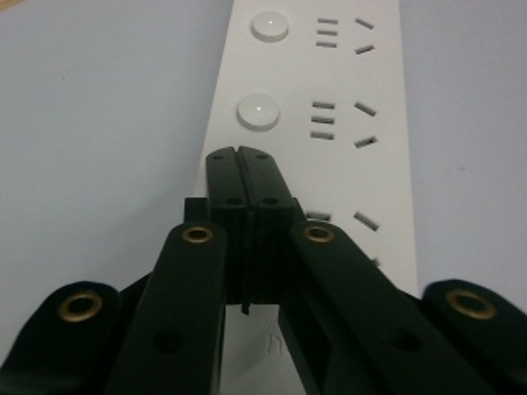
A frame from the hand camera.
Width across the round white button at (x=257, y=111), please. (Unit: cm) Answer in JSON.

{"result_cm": 1.4}

